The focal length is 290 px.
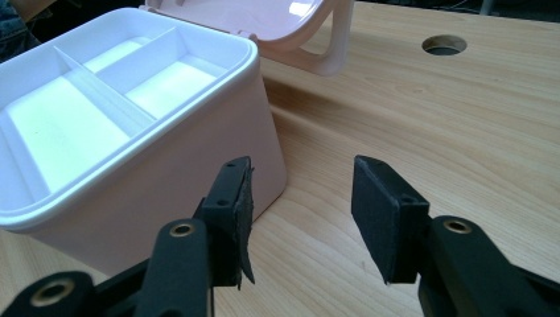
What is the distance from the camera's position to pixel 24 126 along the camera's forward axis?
22.3 cm

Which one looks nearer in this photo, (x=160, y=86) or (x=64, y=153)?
(x=64, y=153)

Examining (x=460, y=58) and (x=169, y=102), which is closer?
(x=169, y=102)

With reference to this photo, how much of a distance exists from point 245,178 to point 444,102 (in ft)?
0.91

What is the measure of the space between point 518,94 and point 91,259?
0.37 metres

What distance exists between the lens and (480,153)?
9.60 inches

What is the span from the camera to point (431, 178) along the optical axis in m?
0.24

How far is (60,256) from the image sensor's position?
0.26m

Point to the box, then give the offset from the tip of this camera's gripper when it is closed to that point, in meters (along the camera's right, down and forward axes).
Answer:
[178, 152], offset (-0.063, -0.010, 0.041)

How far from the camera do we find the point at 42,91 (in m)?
0.26

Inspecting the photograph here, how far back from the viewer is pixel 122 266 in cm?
16.3

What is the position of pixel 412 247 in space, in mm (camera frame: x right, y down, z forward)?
(34, 23, 73)

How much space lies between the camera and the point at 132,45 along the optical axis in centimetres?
28.3

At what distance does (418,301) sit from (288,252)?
0.303ft

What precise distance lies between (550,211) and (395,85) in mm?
182

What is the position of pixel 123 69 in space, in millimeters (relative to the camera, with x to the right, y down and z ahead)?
(-118, -67, 215)

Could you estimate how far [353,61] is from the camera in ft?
1.22

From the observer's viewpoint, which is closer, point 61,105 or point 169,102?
point 169,102
